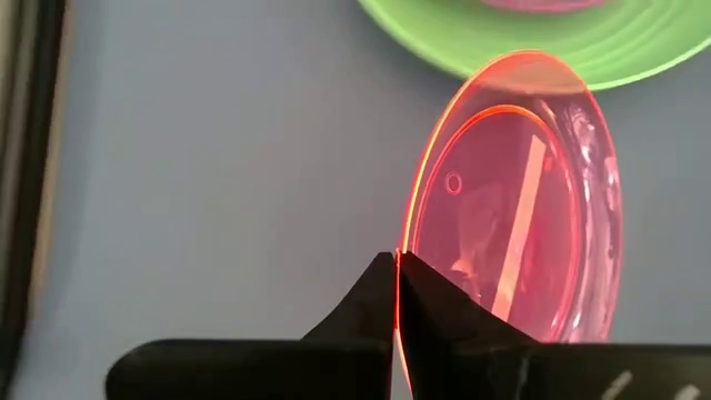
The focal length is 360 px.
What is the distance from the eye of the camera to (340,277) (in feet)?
0.720

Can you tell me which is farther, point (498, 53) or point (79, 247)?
point (79, 247)

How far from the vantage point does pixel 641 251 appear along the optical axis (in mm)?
212

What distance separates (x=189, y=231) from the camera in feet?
0.744

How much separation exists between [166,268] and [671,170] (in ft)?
1.036

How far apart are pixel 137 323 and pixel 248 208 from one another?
10.1 centimetres

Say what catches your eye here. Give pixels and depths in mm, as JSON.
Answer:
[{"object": "translucent pink plate", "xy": [522, 211], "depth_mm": 137}]

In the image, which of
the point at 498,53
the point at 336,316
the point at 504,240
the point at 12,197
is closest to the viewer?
the point at 336,316

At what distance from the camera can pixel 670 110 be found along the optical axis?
216mm

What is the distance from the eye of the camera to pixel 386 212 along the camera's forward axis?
0.221 metres

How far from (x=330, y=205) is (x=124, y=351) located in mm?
159

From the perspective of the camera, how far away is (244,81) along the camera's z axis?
0.761 feet

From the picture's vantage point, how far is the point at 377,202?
0.727 ft

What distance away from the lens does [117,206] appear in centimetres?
23.1

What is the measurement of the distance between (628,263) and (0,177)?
1.260 ft

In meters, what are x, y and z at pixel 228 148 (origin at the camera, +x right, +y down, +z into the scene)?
(-0.083, -0.035, 0.229)

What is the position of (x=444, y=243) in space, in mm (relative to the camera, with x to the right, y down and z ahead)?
(29, 13, 120)

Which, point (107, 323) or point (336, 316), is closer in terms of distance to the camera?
point (336, 316)
